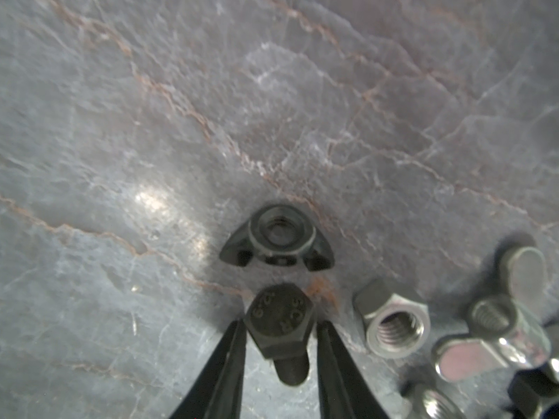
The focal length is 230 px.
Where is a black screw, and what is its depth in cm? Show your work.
Position in the image: (281, 340)
Edges: (263, 289), (309, 364)
Span in the image = √((309 − 263)² + (364 − 289)²) = 88 px
Real span ≈ 3.3 cm
Depth = focal length × real span ÷ span in the image = 230 × 3.3 ÷ 88 = 8.6 cm
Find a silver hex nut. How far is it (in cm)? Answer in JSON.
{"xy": [394, 326], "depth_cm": 8.9}
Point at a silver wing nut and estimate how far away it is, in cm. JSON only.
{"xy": [498, 333], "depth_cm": 8.3}
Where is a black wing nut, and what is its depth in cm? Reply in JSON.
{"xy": [276, 239], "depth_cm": 7.2}
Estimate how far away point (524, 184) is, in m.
0.083
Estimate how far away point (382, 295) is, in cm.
8.4
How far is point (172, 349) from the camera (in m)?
0.097
